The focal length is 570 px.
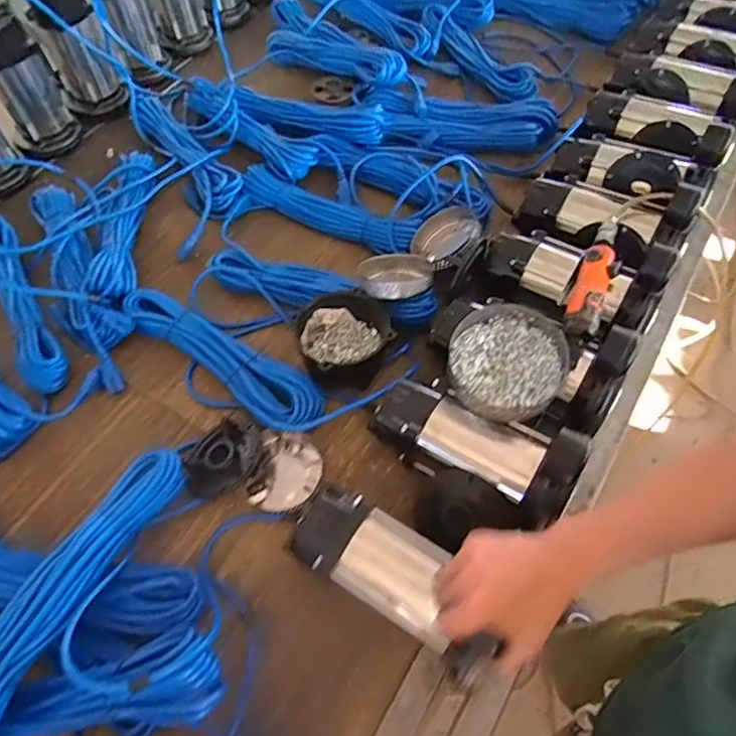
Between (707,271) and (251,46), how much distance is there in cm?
155.6

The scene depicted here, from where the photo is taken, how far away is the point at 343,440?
0.742 meters

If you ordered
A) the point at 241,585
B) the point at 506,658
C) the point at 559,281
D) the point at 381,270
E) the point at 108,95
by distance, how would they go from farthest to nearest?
1. the point at 108,95
2. the point at 381,270
3. the point at 559,281
4. the point at 241,585
5. the point at 506,658

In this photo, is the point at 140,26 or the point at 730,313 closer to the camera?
the point at 140,26

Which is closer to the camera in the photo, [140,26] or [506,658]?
[506,658]

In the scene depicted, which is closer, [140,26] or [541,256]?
[541,256]

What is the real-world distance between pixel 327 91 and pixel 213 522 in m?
0.877

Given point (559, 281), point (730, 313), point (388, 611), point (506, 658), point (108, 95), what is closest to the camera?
point (506, 658)

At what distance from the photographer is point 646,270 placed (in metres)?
0.694

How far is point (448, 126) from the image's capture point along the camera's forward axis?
1.043 meters

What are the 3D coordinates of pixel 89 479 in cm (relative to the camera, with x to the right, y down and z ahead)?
(-36.4, 14.6, 74.0)

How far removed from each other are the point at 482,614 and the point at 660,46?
3.758 feet

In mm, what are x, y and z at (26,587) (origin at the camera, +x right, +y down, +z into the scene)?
(-344, 222, 572)

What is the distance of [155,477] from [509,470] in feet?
1.340

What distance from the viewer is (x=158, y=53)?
46.87 inches

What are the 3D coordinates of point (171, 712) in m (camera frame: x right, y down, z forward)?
(-0.178, 0.312, 0.513)

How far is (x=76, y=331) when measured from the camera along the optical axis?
83.7 cm

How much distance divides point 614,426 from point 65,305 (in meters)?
0.791

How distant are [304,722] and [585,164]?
865 mm

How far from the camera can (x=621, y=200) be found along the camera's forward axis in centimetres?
85.3

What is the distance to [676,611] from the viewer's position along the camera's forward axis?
2.017ft

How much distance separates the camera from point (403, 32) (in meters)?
1.218

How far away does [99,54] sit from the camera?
3.429ft
